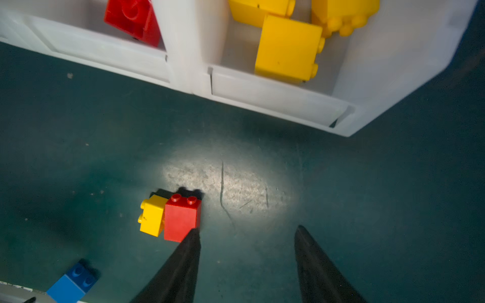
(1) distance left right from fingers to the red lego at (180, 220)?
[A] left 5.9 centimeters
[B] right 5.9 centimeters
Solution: [A]
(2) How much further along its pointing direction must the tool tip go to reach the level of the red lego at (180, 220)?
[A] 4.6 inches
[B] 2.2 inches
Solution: [B]
